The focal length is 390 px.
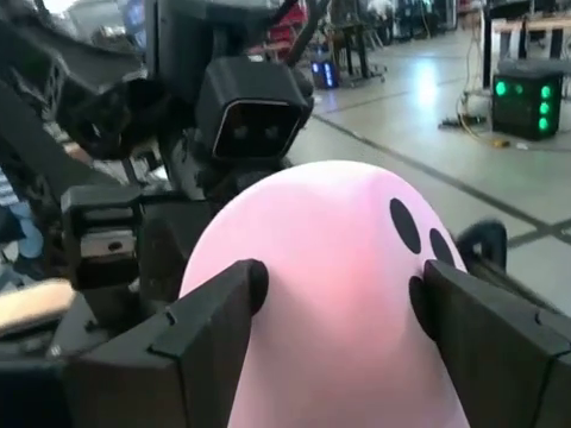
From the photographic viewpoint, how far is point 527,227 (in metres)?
1.758

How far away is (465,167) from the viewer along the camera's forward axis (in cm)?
244.2

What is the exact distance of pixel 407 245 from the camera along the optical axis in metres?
0.107

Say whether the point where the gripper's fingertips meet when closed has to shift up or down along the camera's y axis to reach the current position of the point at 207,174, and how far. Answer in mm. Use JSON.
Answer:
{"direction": "up", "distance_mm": 37}

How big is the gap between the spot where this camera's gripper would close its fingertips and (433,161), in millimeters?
2694

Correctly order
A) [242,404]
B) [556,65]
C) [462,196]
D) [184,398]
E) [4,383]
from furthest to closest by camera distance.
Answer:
1. [556,65]
2. [462,196]
3. [242,404]
4. [184,398]
5. [4,383]

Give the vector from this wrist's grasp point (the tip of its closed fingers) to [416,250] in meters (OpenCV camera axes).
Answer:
(0.021, -0.007, 0.000)

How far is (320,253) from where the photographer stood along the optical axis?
10.1 centimetres

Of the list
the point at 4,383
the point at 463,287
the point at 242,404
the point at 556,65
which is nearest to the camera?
the point at 4,383

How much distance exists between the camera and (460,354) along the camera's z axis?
0.084 metres

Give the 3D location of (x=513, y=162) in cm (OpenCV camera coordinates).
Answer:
(143.6, -32.7, 235.1)

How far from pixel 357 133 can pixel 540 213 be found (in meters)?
1.800

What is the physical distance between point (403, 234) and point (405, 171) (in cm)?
256.5

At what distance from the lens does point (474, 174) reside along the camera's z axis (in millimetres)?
2336

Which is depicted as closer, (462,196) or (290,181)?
(290,181)

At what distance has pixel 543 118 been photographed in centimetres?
261.6

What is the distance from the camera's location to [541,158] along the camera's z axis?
2.321 meters

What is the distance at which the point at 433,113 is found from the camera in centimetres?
339.7

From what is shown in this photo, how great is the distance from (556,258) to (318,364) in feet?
5.990

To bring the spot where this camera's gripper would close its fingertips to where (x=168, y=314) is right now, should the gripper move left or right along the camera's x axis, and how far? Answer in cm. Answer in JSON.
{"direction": "left", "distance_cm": 3.8}

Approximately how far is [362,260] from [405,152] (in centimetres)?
287.9

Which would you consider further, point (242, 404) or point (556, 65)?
point (556, 65)

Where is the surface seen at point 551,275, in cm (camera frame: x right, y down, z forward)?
(105.1, 24.2, 146.6)

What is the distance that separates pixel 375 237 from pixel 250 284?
0.114ft

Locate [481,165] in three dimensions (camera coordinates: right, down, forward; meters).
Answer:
(1.258, -0.310, 2.413)

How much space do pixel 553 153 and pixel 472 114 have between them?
3.158 ft
